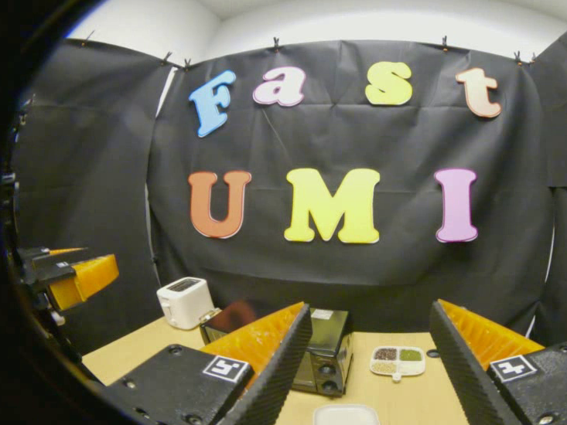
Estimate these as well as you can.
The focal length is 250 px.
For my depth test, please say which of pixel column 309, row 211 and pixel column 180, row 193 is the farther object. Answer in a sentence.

My answer is pixel column 180, row 193.

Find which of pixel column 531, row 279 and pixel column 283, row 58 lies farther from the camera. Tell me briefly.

Pixel column 283, row 58.

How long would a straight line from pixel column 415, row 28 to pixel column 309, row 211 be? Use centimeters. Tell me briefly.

Estimated: 118.8 cm.

